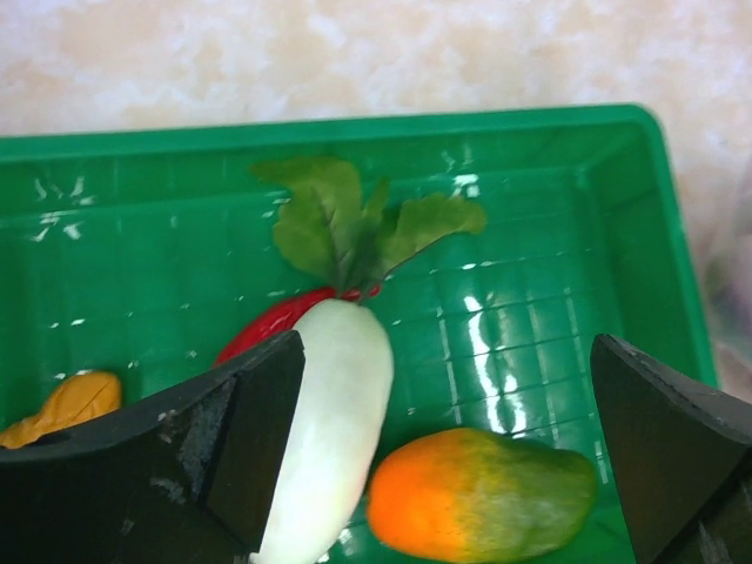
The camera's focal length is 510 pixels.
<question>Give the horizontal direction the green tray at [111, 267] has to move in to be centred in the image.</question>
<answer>Right.</answer>
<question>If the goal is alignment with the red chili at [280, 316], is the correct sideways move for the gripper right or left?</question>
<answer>Left.</answer>
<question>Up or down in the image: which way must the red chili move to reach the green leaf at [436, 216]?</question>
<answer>Up.</answer>
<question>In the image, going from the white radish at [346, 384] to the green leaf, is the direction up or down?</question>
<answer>Up.</answer>
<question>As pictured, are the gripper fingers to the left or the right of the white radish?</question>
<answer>Right.</answer>
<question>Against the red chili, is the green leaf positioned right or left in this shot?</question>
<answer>Right.</answer>
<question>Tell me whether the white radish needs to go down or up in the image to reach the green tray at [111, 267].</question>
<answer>Up.</answer>
